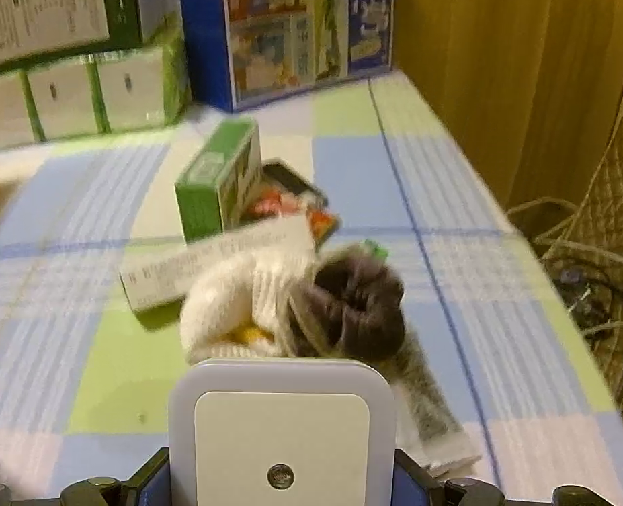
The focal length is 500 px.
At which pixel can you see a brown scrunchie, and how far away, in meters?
(353, 304), 0.235 meters

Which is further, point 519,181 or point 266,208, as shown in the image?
point 519,181

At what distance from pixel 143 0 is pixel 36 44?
0.128 metres

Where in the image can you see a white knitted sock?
(239, 294)

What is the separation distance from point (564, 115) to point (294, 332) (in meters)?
0.818

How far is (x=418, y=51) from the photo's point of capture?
0.741 meters

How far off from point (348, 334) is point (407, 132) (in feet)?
1.212

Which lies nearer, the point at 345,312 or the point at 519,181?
the point at 345,312

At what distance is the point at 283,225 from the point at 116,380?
0.144 meters

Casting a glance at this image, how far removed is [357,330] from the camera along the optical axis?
8.75 inches

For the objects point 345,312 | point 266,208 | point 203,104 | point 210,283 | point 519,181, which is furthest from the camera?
point 519,181

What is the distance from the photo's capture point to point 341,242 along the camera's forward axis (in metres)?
0.371

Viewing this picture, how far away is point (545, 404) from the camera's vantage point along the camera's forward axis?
0.254 metres

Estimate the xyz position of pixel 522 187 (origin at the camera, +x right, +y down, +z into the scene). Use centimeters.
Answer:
(40.8, -13.8, 91.5)

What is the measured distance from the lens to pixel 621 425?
24.0 centimetres

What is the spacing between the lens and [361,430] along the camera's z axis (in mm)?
117

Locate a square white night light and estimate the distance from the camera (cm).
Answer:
(279,464), 11.5 cm

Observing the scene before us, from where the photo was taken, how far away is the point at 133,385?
26.2 centimetres

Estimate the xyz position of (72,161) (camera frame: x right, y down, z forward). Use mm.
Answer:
(-251, -106, 491)

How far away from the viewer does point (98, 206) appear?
41.5 cm
